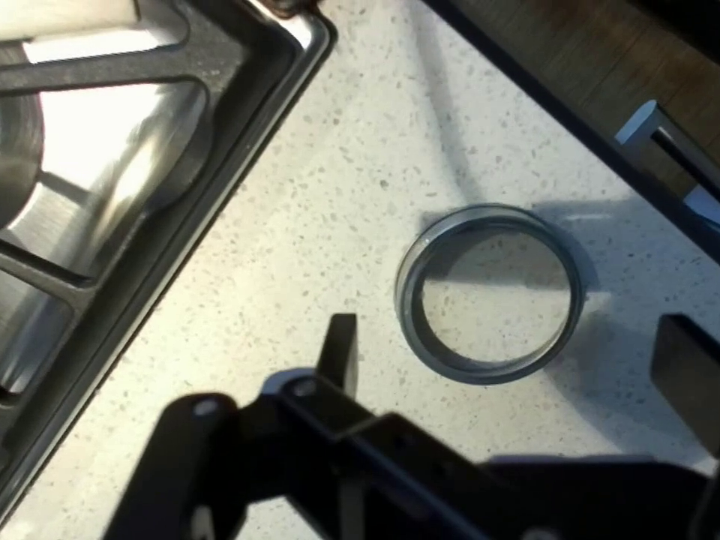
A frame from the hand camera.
[request] How far is the spot at pixel (x=286, y=148) from me, looking through this camera?
[reply] 24.5 cm.
[request] Distance from the spot at pixel (x=286, y=148) to the spot at pixel (x=504, y=75)?
[reply] 9.9 cm.
[request] Guess how far the spot at pixel (x=562, y=38) is from the lens.
[reply] 107.5 cm.
[request] Need depth of the spot at pixel (x=256, y=40) from the camera.
[reply] 19.9 cm.
[request] Need to know the nearer one: the spot at pixel (x=504, y=75) or the spot at pixel (x=274, y=349).
[reply] The spot at pixel (x=504, y=75).
[request] Range to the spot at pixel (x=86, y=437)?
[reply] 30.0 cm.
